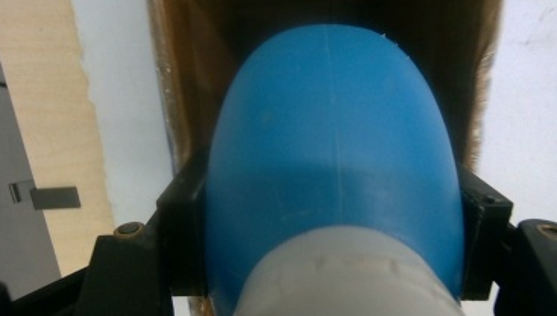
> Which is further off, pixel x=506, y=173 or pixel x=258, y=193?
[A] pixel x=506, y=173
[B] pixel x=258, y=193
[A] pixel x=506, y=173
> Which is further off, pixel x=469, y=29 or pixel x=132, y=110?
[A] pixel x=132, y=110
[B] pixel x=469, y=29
[A] pixel x=132, y=110
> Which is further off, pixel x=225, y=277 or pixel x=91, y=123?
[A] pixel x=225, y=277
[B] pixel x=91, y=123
[B] pixel x=91, y=123
